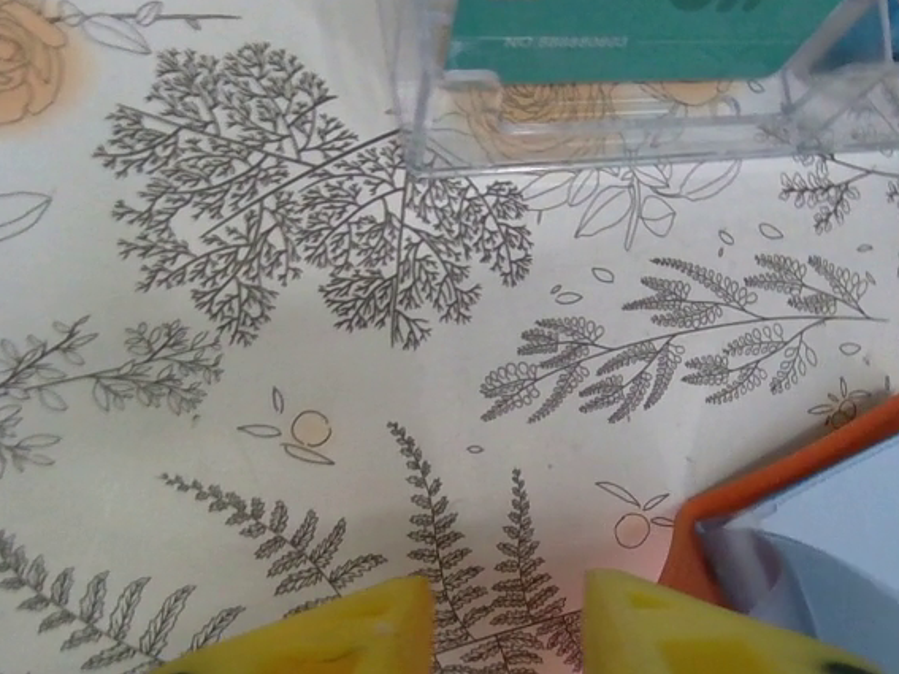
the teal card at 642,34 lateral side relative to the gripper:
Right
the teal card at 642,34 approach depth from the fingertips:
78 mm
the teal card at 642,34 above/below tool axis (wrist cam):
80 mm up
